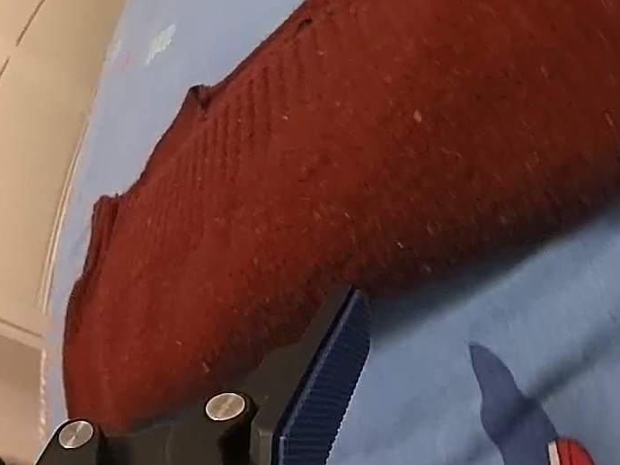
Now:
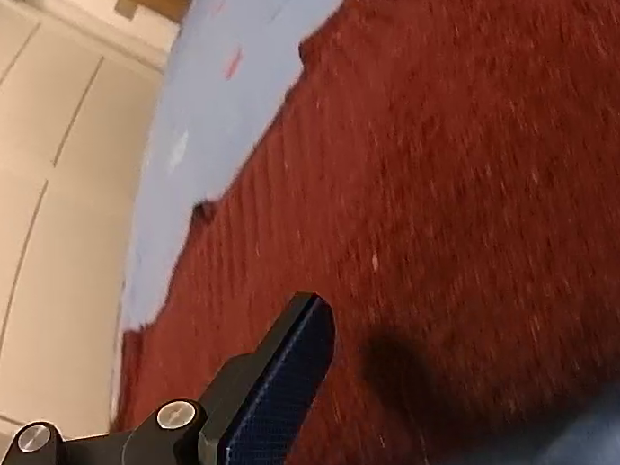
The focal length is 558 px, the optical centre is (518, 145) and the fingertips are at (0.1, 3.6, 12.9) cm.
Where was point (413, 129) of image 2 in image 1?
[456, 33]
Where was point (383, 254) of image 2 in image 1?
[424, 113]
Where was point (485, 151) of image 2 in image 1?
[510, 54]
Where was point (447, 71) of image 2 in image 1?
out of view
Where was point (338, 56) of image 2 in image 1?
out of view
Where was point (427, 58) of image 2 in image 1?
out of view
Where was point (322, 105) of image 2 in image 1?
[357, 10]
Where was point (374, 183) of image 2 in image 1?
[420, 65]
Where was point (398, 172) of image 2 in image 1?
[442, 59]
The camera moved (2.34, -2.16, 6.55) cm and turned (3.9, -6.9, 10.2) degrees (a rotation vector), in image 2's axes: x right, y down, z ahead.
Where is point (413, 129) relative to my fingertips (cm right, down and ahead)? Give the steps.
Same point in image 1: (456, 33)
Lens distortion: small
With the camera's turn undone = (456, 33) rotated by (-3.9, 6.9, -10.2) degrees = (508, 79)
Disparity in x = 508 - 413 = 95 px
Pixels from centre = 508 - 518 = -10 px
Depth = (focal length × move right - pixels from centre × move ahead) / disparity = (558 × 2.34 - (-10) × 6.55) / 95 = (1305.72 - (-65.5)) / 95 = 1371.22 / 95 = 14.4 cm
Right of the camera = (x - centre x) × depth / focal length = (413 - 518) × 14.4 / 558 = -2.7 cm
Down from the camera = (y - centre y) × depth / focal length = (129 - 145) × 14.4 / 558 = -0.4 cm
From the fingertips = (right, down, depth) - fingertips = (-2.7, -0.4, 14.4) - (0.1, 3.6, 12.9) = (-2.8, -4.0, 1.5) cm
Would closing now pinch that exact spot? no
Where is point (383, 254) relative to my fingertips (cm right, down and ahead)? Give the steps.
Same point in image 1: (424, 113)
Lens distortion: small
With the camera's turn undone = (424, 113) rotated by (-3.9, 6.9, -10.2) degrees = (491, 162)
Disparity in x = 491 - 383 = 108 px
Pixels from centre = 491 - 518 = -27 px
Depth = (focal length × move right - pixels from centre × move ahead) / disparity = (558 × 2.34 - (-27) × 6.55) / 108 = (1305.72 - (-176.85)) / 108 = 1482.57 / 108 = 13.7 cm
Right of the camera ≈ -3.5 cm
Down from the camera ≈ 2.8 cm
From the fingertips = (right, down, depth) - fingertips = (-3.5, 2.8, 13.7) - (0.1, 3.6, 12.9) = (-3.6, -0.8, 0.8) cm
Would closing now pinch that exact spot? maybe
